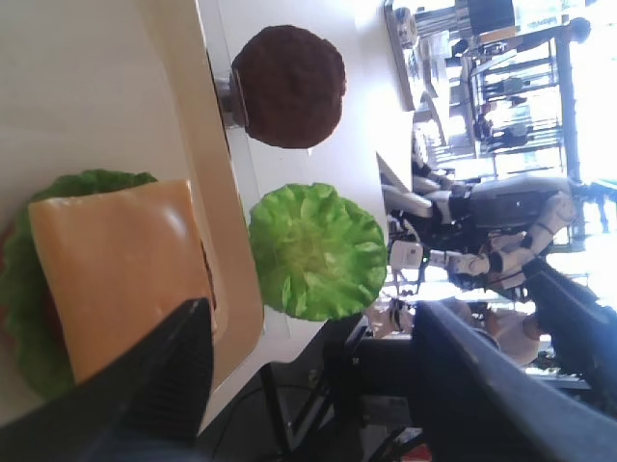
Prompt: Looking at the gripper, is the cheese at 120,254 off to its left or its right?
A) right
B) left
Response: B)

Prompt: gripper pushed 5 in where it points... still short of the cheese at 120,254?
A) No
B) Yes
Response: A)

